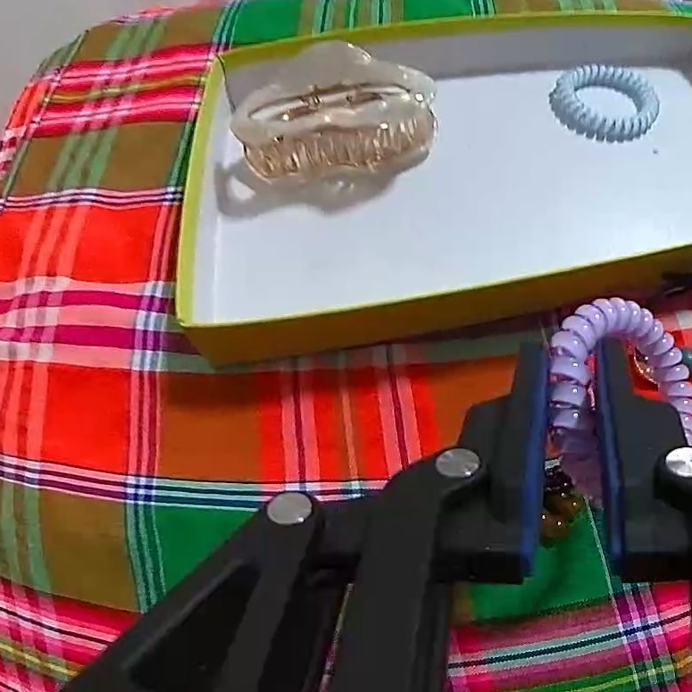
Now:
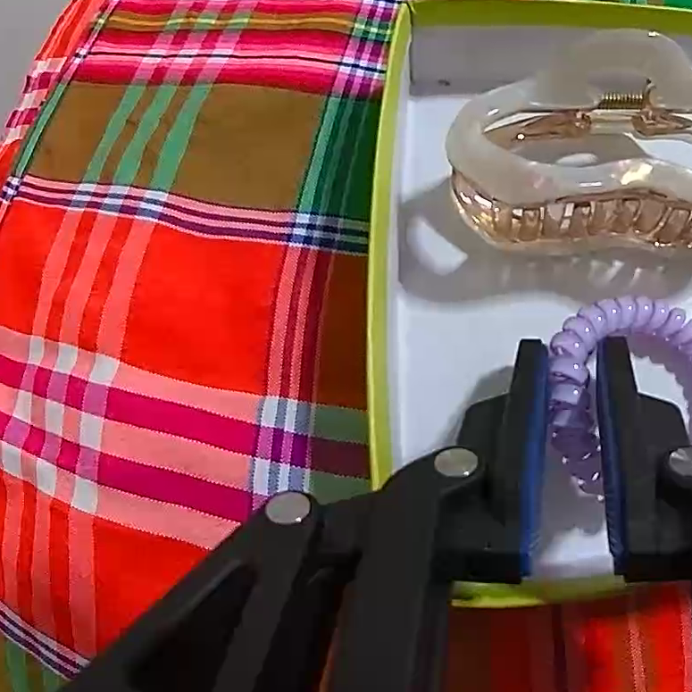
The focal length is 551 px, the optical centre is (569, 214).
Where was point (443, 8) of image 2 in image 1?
[242, 56]
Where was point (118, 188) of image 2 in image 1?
[67, 191]
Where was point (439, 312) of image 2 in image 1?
[240, 223]
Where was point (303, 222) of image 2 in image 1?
[170, 191]
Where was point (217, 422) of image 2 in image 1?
[120, 297]
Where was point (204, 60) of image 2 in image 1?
[113, 113]
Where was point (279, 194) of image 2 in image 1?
[158, 179]
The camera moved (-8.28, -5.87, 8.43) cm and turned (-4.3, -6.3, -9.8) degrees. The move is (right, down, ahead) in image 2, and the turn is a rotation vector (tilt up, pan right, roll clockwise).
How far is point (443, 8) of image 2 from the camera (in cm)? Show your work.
Match in image 1: (242, 56)
Lens distortion: too large to triangulate
Estimated depth ≈ 15.1 cm
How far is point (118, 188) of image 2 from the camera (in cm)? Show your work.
Match in image 1: (67, 191)
Lens distortion: too large to triangulate
Estimated depth ≈ 12.6 cm
